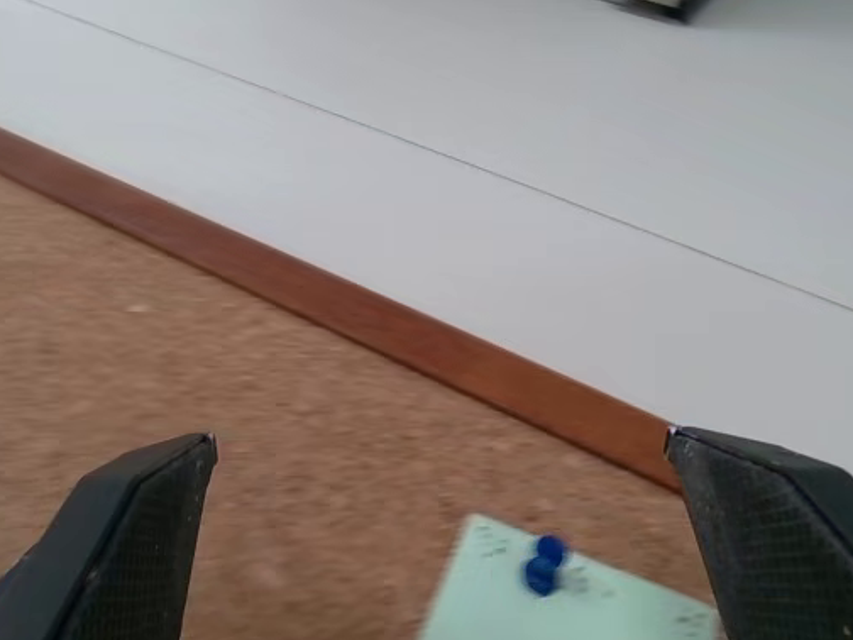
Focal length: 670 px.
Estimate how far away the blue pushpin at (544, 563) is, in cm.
12.9
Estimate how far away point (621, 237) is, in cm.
22.4
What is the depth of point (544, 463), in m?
0.150
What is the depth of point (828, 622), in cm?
6.6
